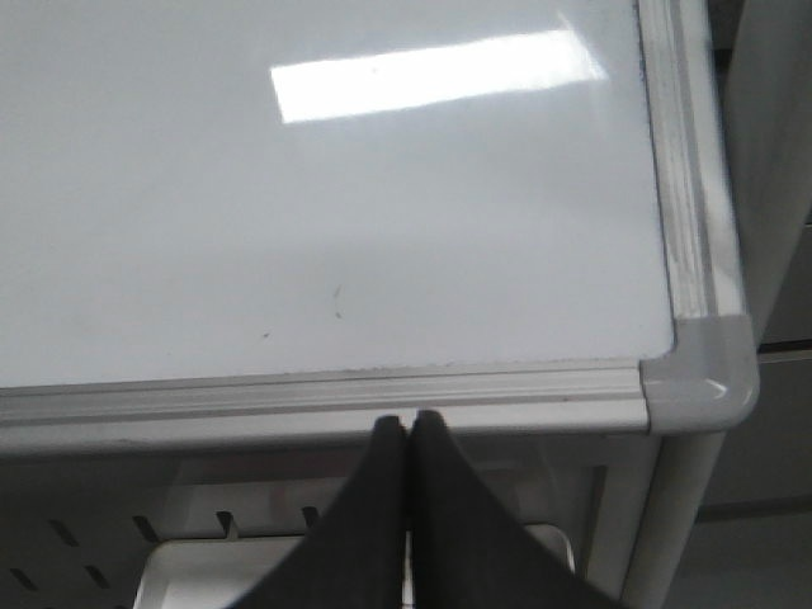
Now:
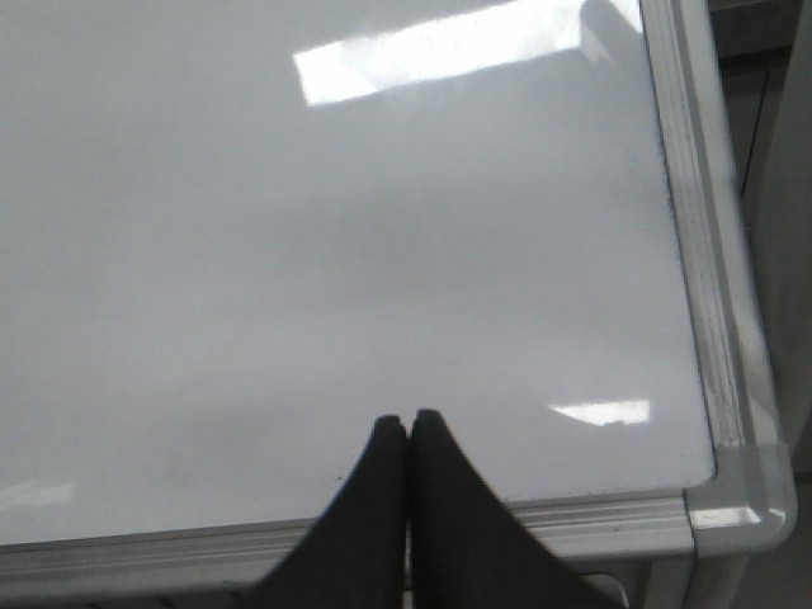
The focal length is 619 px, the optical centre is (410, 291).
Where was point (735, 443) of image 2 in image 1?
[696, 314]
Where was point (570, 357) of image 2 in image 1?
[526, 220]
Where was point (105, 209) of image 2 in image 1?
[29, 39]
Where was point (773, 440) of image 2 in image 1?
[736, 311]
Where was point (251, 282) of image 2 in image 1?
[184, 124]
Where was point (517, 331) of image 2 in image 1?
[471, 192]
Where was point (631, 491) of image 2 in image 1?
[582, 361]
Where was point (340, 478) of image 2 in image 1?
[265, 338]
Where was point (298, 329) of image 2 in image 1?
[232, 177]
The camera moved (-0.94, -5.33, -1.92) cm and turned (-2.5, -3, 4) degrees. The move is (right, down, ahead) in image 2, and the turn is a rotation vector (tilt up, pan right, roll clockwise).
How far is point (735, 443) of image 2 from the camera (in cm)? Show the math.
In image 1: (696, 314)
Lens distortion: small
Corrected for the turn = (696, 314) rotated by (2.5, 3, -4) degrees = (736, 266)
Shift in y = 266 − 443 = -177 px
Pixels from centre = 266 − 291 = -25 px
Depth = (focal length × move down − pixels from centre × move ahead) ÷ shift = (619 × (-5.33) − (-25) × (-1.92)) ÷ (-177) = (-3299.27 − 48) ÷ (-177) = -3347.27 ÷ (-177) = 18.9 cm
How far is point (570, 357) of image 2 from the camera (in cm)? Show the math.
In image 1: (526, 220)
Lens distortion: small
Corrected for the turn = (526, 220) rotated by (2.5, 3, -4) degrees = (554, 182)
Shift in y = 182 − 357 = -175 px
Pixels from centre = 182 − 291 = -109 px
Depth = (focal length × move down − pixels from centre × move ahead) ÷ shift = (619 × (-5.33) − (-109) × (-1.92)) ÷ (-175) = (-3299.27 − 209.28) ÷ (-175) = -3508.55 ÷ (-175) = 20.0 cm
